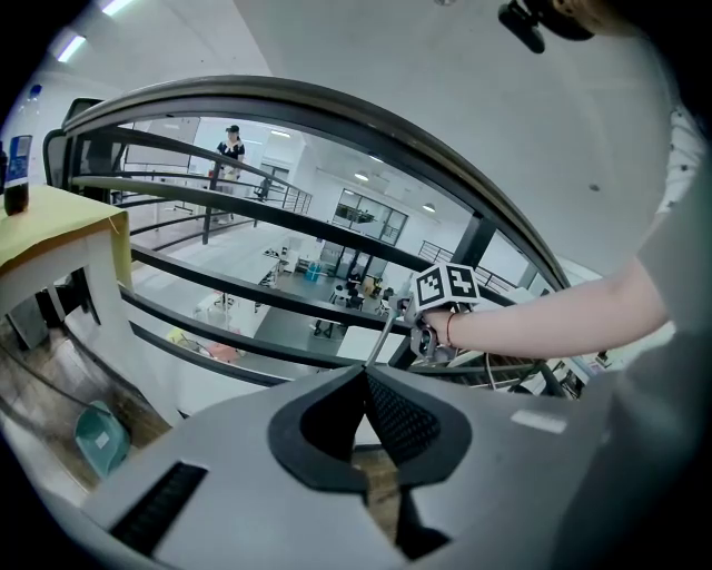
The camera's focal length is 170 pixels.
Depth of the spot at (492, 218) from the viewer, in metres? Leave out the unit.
0.321
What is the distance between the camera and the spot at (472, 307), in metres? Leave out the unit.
0.235
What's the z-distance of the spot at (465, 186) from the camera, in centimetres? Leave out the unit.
28.2
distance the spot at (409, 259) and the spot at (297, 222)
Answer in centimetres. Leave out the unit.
23.9
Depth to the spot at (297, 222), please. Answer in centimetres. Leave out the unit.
28.6
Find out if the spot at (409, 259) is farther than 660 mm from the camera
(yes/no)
no
